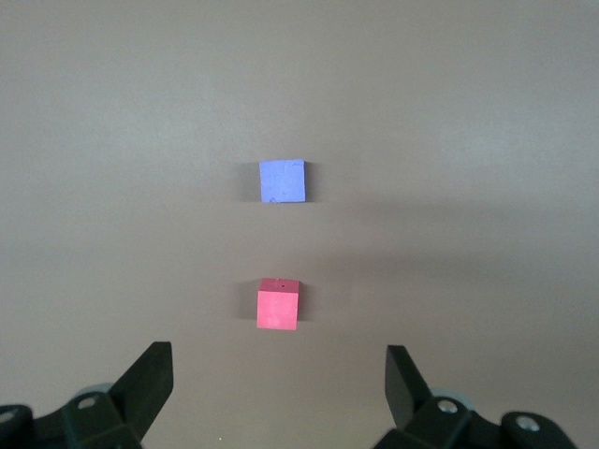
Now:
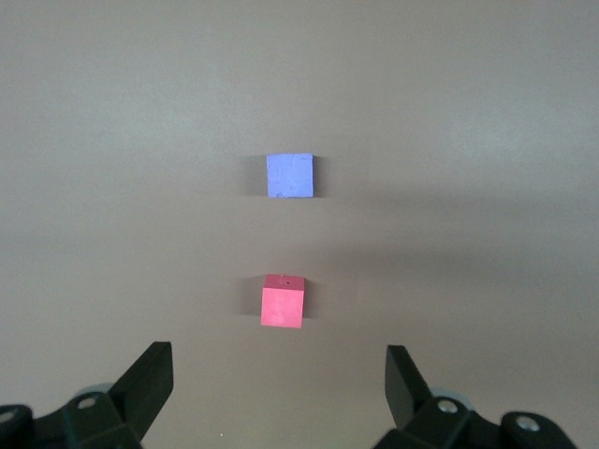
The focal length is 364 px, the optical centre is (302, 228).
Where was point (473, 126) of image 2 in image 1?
[459, 131]
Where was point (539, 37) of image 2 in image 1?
[520, 45]
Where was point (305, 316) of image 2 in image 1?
[300, 319]
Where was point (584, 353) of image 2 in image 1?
[576, 351]
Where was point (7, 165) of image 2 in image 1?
[9, 175]
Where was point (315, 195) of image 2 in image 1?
[308, 200]
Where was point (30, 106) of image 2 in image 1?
[31, 118]
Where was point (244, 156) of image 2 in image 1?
[238, 163]
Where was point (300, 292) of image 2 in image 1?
[295, 295]
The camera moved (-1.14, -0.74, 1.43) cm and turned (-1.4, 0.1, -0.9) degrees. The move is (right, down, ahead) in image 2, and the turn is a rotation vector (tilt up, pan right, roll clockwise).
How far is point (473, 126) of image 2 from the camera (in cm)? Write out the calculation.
In image 1: (459, 131)
Lens distortion: small
With the camera's turn undone = (459, 131) rotated by (1.4, -0.1, 0.9) degrees = (461, 124)
Shift in x = 461 - 473 = -12 px
Pixels from centre = 461 - 302 = 159 px
Depth = (focal length * move right - pixels from centre * move ahead) / shift = (364 * (-1.14) - 159 * 1.43) / (-12) = (-414.96 - 227.37) / (-12) = -642.33 / (-12) = 53.5 cm
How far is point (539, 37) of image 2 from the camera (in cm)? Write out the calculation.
In image 1: (520, 45)
Lens distortion: small
With the camera's turn undone = (520, 45) rotated by (1.4, -0.1, 0.9) degrees = (525, 37)
Shift in x = 525 - 539 = -14 px
Pixels from centre = 525 - 302 = 223 px
Depth = (focal length * move right - pixels from centre * move ahead) / shift = (364 * (-1.14) - 223 * 1.43) / (-14) = (-414.96 - 318.89) / (-14) = -733.85 / (-14) = 52.4 cm
